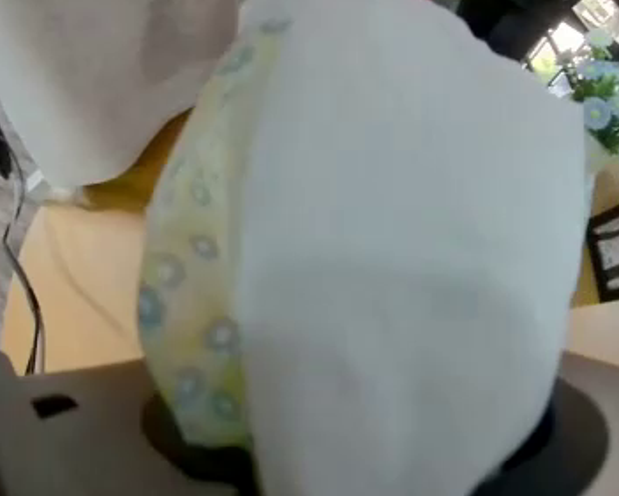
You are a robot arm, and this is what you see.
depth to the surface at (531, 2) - 18.8 inches.
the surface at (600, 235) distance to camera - 9.4 inches.
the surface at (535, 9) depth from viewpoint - 19.3 inches.
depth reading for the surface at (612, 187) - 10.9 inches.
